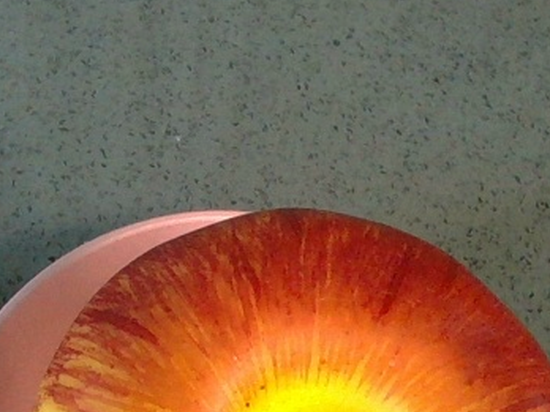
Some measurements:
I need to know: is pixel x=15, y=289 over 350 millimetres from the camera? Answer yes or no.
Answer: No.
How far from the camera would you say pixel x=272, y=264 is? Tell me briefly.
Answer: About 74 millimetres.
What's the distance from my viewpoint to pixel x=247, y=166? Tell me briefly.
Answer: I'd say 241 millimetres.
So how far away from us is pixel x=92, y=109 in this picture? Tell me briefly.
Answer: 240 millimetres or so.
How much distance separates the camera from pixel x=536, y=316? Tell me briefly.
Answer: The depth is 232 millimetres.
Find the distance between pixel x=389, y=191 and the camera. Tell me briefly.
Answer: 247 millimetres.
